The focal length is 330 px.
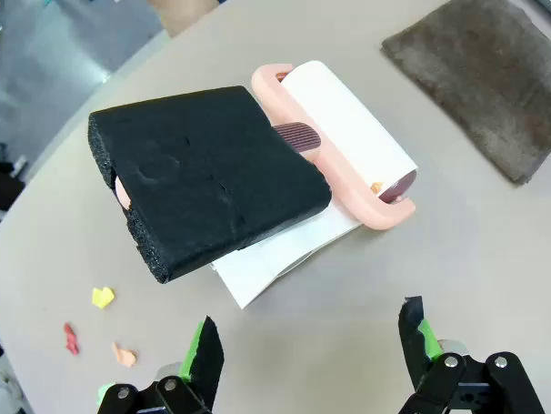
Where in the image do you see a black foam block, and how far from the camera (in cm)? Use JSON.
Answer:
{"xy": [205, 195], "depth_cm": 12.7}

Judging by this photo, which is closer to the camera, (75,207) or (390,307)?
(390,307)

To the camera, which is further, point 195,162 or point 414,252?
point 414,252

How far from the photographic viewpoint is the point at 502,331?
0.663 ft

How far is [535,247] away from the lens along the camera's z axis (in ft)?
0.680

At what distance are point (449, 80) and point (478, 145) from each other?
0.196 feet

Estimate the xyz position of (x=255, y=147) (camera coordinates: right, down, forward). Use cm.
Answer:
(-0.9, -2.7, 15.2)

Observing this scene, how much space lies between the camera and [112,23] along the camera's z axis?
3.584ft

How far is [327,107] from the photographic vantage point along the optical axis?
0.661 feet

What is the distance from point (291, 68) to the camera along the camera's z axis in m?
0.224

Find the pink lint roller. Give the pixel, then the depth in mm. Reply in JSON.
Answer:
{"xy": [350, 132], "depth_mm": 195}

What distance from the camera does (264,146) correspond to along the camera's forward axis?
0.154 m

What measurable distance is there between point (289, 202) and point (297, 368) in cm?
15.1

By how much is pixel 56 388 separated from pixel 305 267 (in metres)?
0.305

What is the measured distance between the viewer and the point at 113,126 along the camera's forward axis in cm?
12.6

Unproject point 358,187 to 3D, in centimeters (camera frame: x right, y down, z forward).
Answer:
(4.7, -1.1, 18.2)

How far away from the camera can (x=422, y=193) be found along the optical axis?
23.5 centimetres

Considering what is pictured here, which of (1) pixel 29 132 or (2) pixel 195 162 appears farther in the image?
(1) pixel 29 132

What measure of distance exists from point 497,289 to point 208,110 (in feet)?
0.783
